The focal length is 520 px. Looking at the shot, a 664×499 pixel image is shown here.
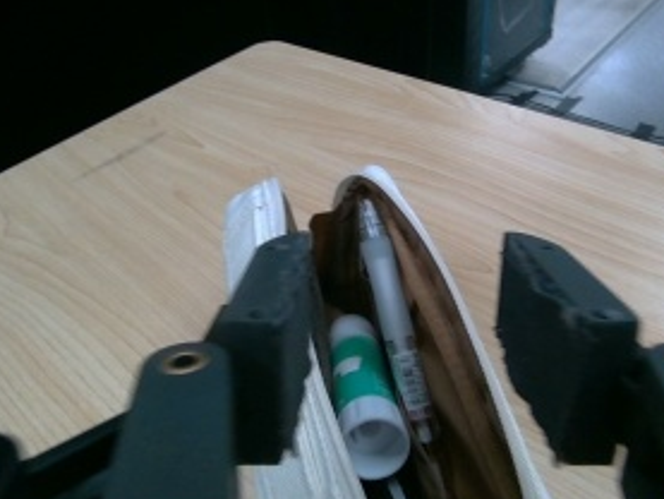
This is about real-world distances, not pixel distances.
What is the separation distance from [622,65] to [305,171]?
1.806 m

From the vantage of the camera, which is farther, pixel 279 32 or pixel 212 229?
pixel 279 32

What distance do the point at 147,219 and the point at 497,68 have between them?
1532 mm

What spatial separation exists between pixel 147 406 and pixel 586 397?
5.9 cm

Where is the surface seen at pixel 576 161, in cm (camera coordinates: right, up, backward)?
(18.2, 6.5, -37.5)

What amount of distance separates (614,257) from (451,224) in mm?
102

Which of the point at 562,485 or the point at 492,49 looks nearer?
the point at 562,485

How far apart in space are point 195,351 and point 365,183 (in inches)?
6.06

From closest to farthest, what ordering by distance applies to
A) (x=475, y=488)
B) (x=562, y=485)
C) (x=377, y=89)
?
(x=475, y=488) → (x=562, y=485) → (x=377, y=89)

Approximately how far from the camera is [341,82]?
1.679 ft

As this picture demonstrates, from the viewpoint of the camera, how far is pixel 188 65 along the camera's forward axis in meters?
1.145

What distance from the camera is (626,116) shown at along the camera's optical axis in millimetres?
1535

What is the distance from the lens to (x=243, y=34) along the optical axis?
1246mm

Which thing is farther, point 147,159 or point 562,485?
point 147,159

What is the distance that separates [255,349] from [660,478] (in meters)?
0.056

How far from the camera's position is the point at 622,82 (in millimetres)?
1683

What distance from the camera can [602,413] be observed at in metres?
0.074

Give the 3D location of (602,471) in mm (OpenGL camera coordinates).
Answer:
(117, -96, -218)

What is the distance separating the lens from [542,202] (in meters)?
0.348

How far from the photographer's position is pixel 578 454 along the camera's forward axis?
77 mm

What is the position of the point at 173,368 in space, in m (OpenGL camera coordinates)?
(-0.021, -0.016, -0.070)

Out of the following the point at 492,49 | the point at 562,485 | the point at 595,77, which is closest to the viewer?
the point at 562,485

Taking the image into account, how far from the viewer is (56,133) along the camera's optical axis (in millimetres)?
949
